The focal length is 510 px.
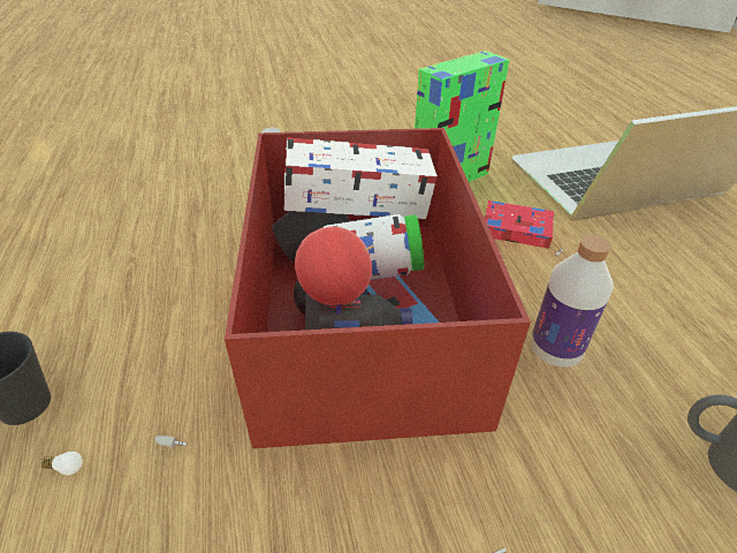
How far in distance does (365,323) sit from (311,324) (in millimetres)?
59

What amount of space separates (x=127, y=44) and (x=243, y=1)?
21.96 inches

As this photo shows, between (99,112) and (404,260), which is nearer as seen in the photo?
(404,260)

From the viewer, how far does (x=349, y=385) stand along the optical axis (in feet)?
1.574

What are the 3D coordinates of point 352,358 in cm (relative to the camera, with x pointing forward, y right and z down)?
(45.5, -1.4, 7.3)

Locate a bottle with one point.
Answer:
[572, 304]

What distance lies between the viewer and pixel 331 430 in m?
0.526

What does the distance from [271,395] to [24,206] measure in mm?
665

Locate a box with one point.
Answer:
(464, 105)

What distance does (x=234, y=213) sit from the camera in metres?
0.860

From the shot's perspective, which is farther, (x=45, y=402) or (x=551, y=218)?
(x=551, y=218)

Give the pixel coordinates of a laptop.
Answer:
(640,165)

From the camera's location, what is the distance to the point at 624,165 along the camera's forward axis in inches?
29.88

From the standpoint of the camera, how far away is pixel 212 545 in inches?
18.28

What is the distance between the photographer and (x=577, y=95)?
126.0cm

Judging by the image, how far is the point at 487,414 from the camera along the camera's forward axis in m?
0.532

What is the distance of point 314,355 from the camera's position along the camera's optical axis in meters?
0.448

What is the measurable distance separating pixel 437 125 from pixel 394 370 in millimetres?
477

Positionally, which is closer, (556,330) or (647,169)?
(556,330)

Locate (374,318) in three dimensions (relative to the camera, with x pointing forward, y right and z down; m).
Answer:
(0.568, 0.007, 0.046)
